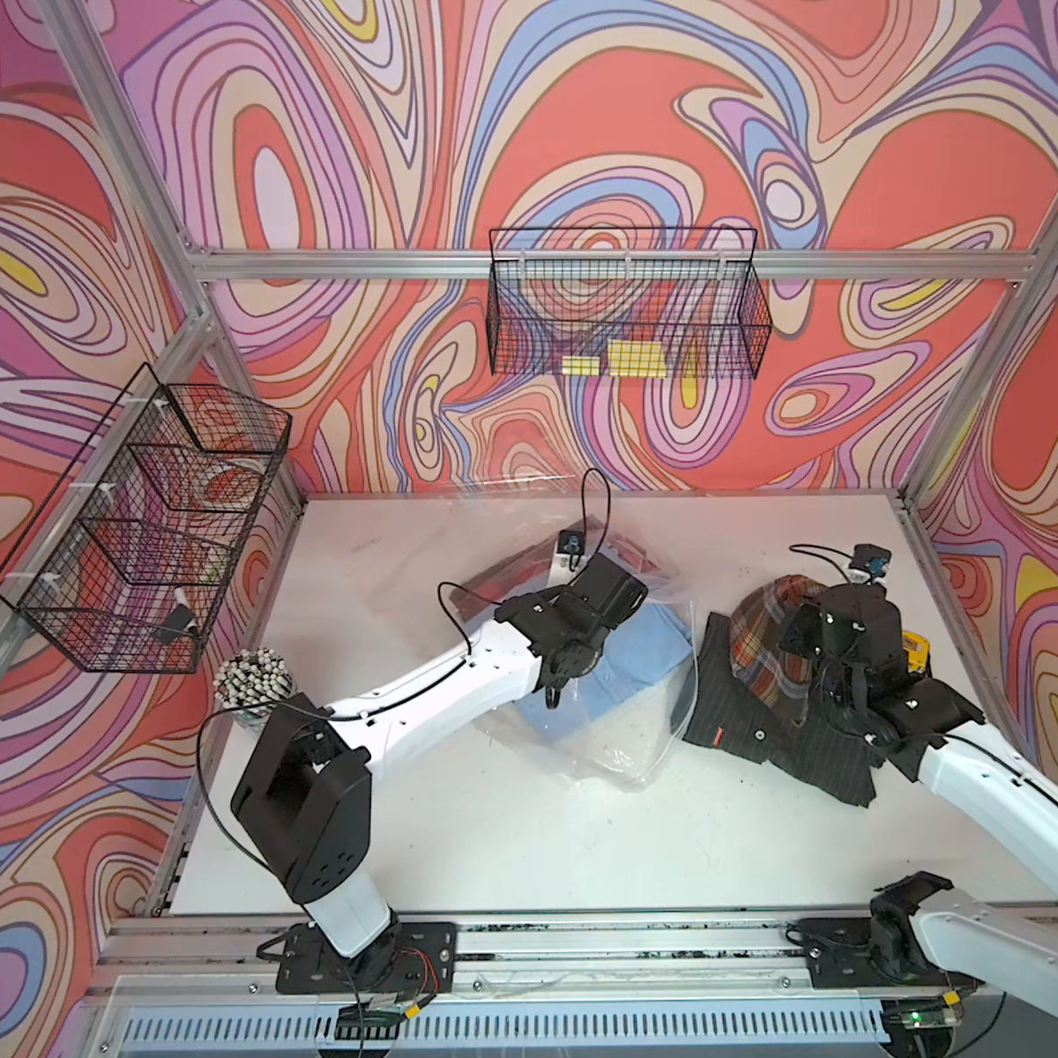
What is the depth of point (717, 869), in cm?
82.1
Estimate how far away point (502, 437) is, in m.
1.169
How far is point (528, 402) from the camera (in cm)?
111.9
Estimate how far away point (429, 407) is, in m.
1.128
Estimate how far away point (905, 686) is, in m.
0.609
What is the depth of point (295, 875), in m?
0.442
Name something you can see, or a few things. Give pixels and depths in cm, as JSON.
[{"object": "yellow sticky note blocks", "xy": [626, 361], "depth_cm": 84.7}, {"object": "bundle of white sticks", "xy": [249, 678], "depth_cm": 77.4}]
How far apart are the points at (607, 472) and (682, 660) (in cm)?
43.0
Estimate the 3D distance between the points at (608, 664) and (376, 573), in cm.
44.5
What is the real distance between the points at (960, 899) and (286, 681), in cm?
77.3
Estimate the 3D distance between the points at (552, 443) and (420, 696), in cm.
76.5
